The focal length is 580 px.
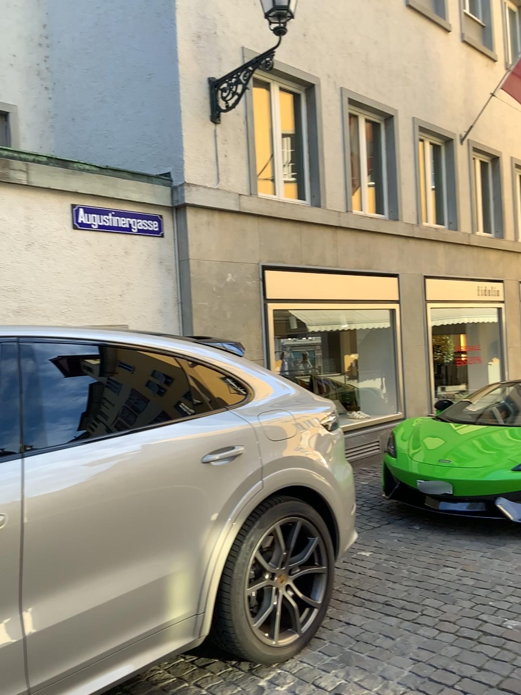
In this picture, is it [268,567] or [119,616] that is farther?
[268,567]

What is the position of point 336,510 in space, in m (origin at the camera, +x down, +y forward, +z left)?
(0.89, 3.03, -0.40)

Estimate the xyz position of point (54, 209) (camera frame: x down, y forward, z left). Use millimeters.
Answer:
(-1069, 4734, 1675)

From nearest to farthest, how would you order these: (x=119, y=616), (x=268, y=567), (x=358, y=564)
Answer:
(x=119, y=616)
(x=268, y=567)
(x=358, y=564)

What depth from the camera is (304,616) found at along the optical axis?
2812 millimetres

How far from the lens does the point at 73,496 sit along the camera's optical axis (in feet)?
6.61

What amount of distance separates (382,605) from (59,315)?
322 cm

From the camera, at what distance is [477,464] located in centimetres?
450

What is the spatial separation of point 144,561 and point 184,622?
1.15 ft

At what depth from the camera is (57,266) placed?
473 centimetres

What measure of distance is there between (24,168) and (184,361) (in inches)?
108

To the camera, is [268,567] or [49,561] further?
[268,567]

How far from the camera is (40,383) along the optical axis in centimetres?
212

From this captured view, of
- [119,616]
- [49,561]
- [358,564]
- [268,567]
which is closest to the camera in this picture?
[49,561]

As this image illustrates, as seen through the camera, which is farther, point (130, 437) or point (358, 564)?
point (358, 564)

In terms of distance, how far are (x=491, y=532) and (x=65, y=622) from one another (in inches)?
139

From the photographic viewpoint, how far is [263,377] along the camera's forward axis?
9.97 ft

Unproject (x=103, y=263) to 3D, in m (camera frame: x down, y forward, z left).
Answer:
(-0.66, 4.99, 1.35)

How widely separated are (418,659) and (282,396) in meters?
1.35

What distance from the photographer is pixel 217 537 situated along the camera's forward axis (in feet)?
8.00

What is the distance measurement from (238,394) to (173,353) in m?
0.39

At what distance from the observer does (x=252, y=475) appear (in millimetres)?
2594

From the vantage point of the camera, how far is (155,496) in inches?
88.7
